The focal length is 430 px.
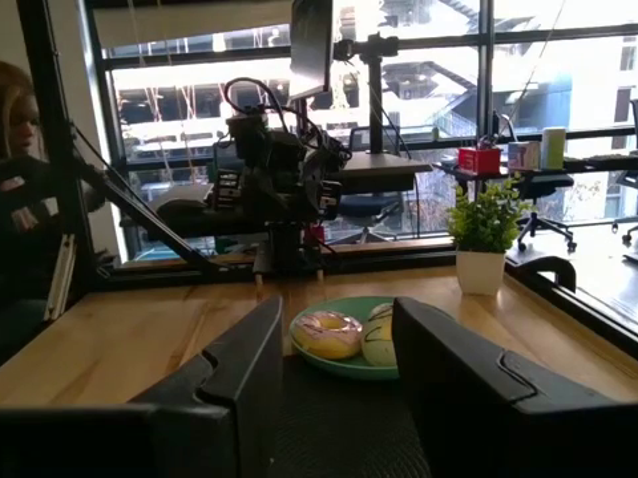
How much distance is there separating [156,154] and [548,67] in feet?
10.33

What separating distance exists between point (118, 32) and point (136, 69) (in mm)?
274

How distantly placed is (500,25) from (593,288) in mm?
2065

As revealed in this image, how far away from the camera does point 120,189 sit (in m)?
0.75

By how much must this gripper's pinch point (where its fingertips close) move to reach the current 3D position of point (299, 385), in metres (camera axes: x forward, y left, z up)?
(0.334, 0.027, -0.132)

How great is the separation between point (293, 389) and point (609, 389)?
0.30 meters

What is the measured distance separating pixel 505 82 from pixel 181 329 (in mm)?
3564

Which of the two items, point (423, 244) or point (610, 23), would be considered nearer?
point (423, 244)

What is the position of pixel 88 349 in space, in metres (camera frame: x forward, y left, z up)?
(0.543, 0.298, -0.143)

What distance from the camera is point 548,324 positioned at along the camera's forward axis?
547 millimetres

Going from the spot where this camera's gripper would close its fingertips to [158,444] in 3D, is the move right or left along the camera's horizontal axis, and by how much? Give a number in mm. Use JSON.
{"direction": "left", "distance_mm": 20}

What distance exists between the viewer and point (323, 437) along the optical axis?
1.202 ft

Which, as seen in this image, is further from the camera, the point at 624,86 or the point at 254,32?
the point at 624,86

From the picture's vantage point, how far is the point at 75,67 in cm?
281.5

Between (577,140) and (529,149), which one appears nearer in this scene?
(529,149)

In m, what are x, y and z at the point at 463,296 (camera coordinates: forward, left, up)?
(0.646, -0.213, -0.085)

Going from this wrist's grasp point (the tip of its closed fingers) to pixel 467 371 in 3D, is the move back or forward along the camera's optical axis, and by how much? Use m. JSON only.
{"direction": "back", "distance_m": 0.040}

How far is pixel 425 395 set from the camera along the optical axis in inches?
3.40

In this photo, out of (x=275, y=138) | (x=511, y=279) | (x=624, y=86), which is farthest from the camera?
(x=624, y=86)

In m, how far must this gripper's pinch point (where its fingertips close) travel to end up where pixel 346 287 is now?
0.60

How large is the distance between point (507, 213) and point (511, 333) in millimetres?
181

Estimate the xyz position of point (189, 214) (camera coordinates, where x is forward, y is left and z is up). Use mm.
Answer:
(1055, 320, 61)

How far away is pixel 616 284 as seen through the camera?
110.21 inches

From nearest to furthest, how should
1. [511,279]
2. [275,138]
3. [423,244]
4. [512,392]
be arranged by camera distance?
[512,392] → [275,138] → [511,279] → [423,244]

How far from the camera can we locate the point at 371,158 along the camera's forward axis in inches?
53.27

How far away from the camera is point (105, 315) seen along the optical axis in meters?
0.65

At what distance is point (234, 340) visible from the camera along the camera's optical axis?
8.0cm
